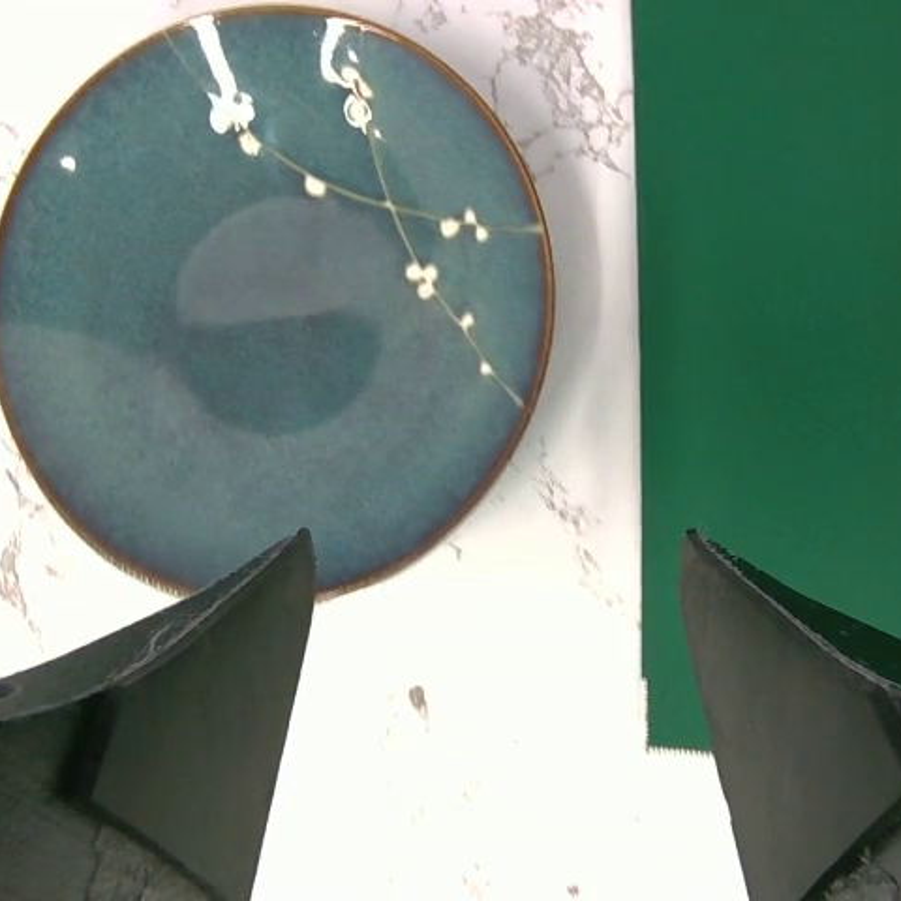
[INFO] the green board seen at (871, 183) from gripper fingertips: 0.196 m
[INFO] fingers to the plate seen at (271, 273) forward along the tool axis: 0.157 m
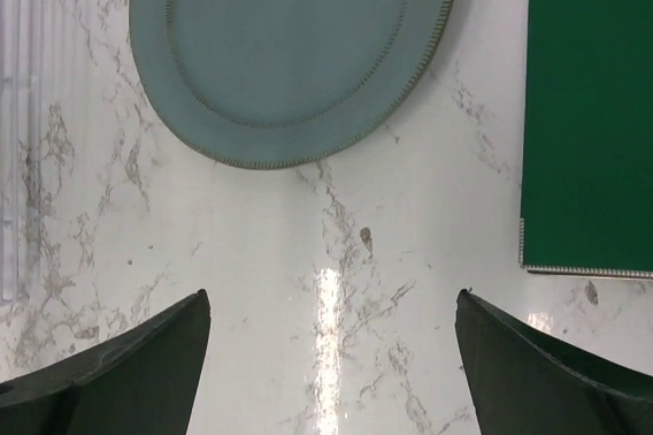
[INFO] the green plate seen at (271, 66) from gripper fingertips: 0.195 m
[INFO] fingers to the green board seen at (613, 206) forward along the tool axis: 0.076 m
